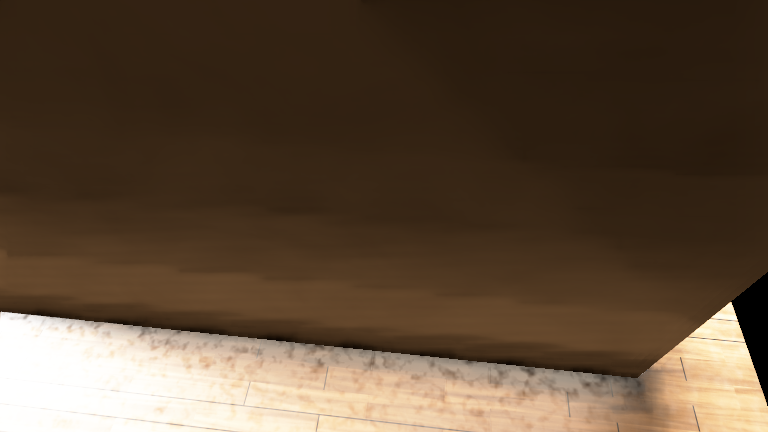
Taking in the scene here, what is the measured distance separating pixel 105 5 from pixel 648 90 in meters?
0.917

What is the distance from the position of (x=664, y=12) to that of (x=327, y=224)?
32.74 inches

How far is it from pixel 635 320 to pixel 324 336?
3.498ft

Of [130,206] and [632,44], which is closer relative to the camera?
[632,44]

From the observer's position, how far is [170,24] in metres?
0.815

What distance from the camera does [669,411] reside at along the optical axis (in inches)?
68.83

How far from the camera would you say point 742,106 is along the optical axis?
818mm

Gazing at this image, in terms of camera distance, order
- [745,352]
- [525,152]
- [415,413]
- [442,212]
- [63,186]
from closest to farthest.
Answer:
[525,152]
[442,212]
[63,186]
[415,413]
[745,352]

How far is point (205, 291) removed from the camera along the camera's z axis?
163.8 centimetres

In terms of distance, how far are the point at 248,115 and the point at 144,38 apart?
0.720 feet

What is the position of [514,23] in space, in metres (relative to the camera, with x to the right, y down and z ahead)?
(0.201, -0.297, 0.745)

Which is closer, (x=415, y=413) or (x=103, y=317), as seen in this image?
(x=415, y=413)

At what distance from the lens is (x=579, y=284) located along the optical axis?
1333mm

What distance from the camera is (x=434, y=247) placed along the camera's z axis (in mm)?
1267

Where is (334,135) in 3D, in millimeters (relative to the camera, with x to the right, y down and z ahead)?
(-100, -163, 980)

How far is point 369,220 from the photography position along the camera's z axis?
1.203 meters

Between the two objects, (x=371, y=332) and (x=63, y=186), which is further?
(x=371, y=332)

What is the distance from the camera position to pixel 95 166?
1.152 meters

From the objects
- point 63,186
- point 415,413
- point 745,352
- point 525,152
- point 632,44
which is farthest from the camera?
point 745,352

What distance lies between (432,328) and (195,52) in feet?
3.851

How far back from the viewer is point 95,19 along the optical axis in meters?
0.824

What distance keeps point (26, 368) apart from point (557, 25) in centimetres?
218.7

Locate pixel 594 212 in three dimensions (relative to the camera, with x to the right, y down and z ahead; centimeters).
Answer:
(47.1, -0.8, 108.2)
